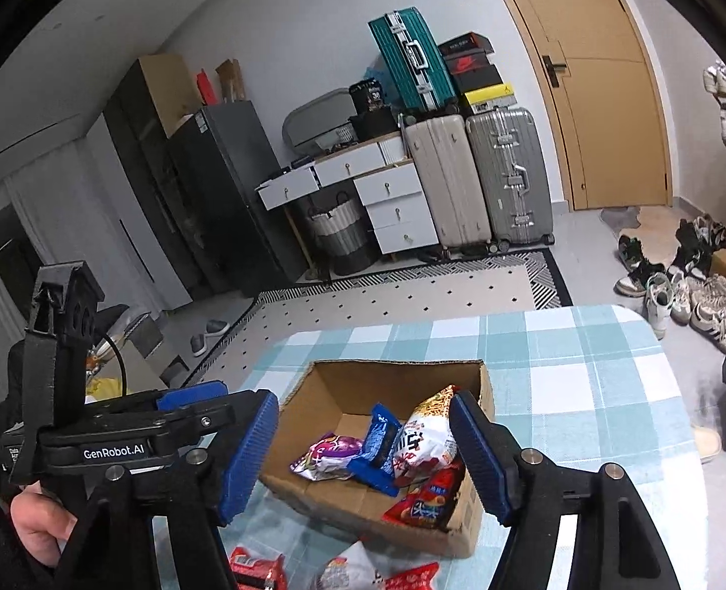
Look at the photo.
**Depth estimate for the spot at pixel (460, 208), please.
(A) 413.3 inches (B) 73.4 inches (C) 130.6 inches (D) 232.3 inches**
B

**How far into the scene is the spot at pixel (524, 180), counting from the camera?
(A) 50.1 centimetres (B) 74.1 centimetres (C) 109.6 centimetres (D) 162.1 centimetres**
D

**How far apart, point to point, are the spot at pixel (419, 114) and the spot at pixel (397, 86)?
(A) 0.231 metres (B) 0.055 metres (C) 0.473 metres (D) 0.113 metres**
A

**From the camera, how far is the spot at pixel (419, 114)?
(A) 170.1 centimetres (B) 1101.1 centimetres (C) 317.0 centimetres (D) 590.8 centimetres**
A

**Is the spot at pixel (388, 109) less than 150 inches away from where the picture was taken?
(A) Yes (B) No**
A

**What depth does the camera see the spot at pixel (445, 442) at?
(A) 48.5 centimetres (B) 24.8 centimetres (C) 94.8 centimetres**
B

